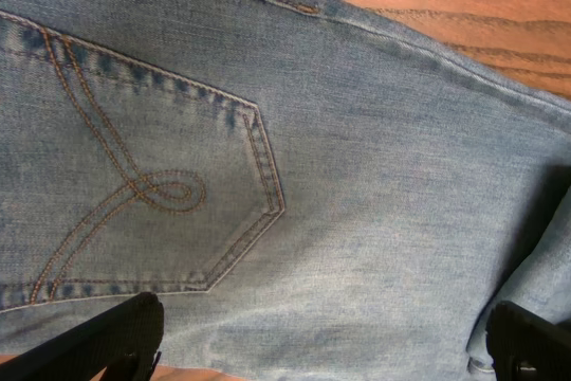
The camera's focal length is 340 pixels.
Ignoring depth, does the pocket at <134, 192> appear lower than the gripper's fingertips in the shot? no
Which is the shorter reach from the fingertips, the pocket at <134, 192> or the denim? denim
